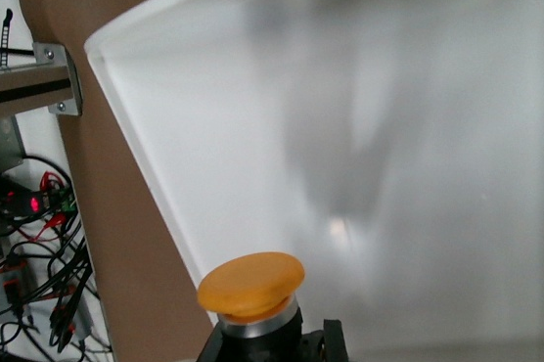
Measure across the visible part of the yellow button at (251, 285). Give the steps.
Real size ≈ 3.5 cm
Endpoints: (200, 285), (299, 285)
Size in pixels = 299 - 200 = 99 px
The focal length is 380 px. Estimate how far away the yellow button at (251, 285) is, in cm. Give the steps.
Distance = focal length · real size / size in pixels = 380 · 3.5 / 99 = 13.4 cm
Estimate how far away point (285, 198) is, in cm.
23.0
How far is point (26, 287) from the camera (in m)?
0.62
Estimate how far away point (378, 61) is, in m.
0.18
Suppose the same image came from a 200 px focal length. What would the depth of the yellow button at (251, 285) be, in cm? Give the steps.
Distance = focal length · real size / size in pixels = 200 · 3.5 / 99 = 7.1 cm
